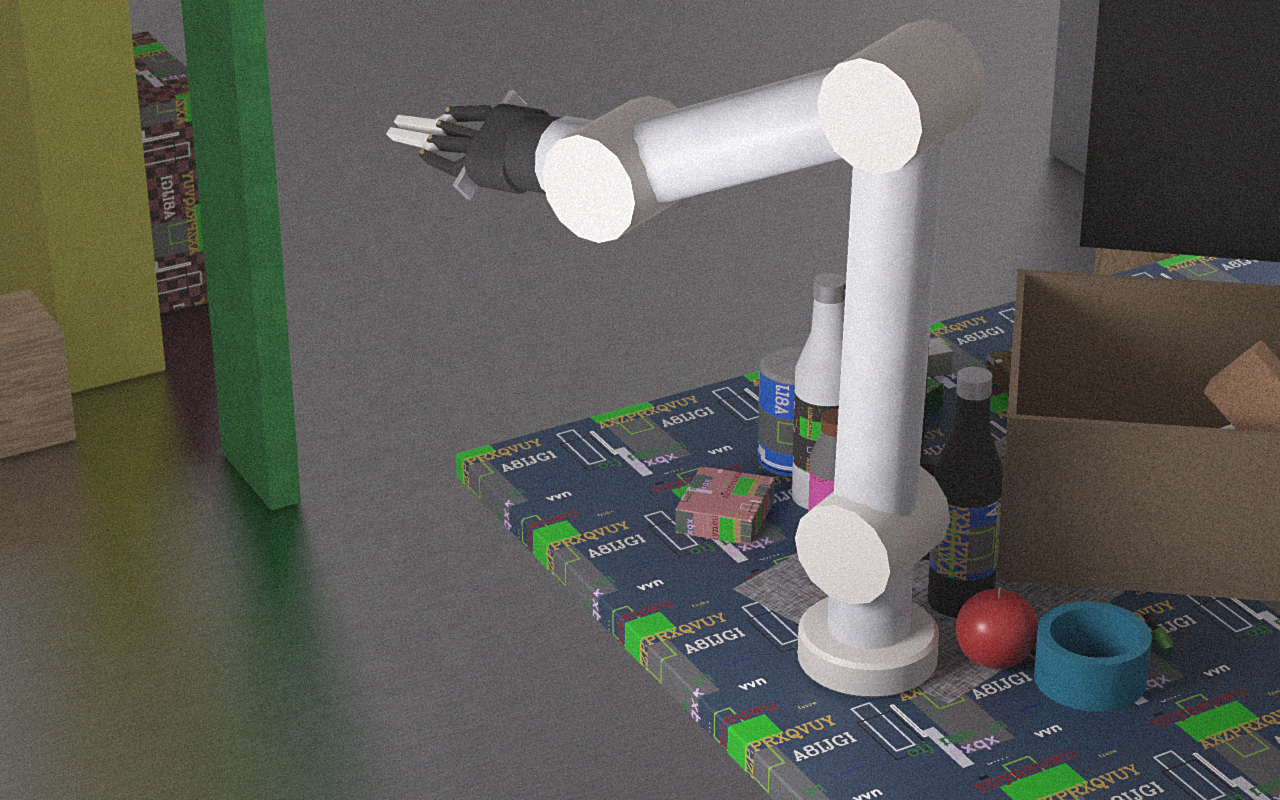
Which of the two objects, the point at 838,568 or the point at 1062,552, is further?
the point at 1062,552

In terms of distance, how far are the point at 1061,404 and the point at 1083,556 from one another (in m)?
0.294

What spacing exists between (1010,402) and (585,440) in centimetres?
48.2

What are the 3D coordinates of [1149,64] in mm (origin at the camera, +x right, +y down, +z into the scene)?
(524, -345, 2801)

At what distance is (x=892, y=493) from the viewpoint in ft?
7.400

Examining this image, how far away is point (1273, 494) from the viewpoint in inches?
94.61

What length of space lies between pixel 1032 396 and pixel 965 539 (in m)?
0.368

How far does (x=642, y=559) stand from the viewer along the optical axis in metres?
2.524

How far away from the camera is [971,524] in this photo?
7.828 feet

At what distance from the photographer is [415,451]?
4252mm

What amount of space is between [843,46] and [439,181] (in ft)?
3.453

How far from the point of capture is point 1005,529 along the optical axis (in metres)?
2.461

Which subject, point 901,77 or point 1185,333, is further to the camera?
point 1185,333

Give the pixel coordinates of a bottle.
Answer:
(968,500)

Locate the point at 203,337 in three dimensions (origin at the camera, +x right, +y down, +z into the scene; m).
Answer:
(-0.735, -0.105, 4.590)

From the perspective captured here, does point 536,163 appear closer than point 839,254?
Yes

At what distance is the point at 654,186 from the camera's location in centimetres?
220.7

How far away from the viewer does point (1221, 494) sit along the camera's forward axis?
2.411 metres
